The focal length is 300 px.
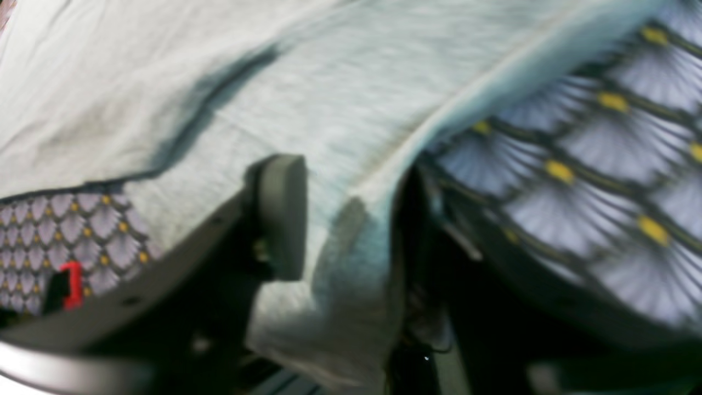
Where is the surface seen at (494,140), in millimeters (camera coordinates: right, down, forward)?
(49, -20, 103)

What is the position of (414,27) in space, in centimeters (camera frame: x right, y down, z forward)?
(2.5, -6.8, 12.0)

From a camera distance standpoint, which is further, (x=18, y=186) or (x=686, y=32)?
(x=18, y=186)

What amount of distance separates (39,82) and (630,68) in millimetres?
403

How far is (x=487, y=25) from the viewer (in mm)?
109

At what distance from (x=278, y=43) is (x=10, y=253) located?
30.6 cm

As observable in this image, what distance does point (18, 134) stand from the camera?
264 millimetres

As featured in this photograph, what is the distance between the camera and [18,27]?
289 millimetres

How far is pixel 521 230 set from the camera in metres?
0.098

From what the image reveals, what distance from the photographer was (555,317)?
1.97 inches

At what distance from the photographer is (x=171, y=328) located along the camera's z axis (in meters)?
0.059

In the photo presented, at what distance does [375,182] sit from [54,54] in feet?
1.056

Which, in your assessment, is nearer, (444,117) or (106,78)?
(444,117)

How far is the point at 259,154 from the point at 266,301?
0.069m

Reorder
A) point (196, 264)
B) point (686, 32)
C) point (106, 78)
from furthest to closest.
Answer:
1. point (106, 78)
2. point (686, 32)
3. point (196, 264)

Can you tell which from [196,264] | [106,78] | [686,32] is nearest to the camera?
[196,264]

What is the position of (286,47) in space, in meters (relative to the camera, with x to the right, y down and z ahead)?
(-0.031, -0.072, 0.144)

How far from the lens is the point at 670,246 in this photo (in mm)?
82

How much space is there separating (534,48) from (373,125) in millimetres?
59

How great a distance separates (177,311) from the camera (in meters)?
0.060

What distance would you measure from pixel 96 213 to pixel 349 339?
0.649 ft

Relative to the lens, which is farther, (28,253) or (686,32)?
(28,253)

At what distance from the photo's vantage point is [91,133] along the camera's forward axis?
20.2 centimetres
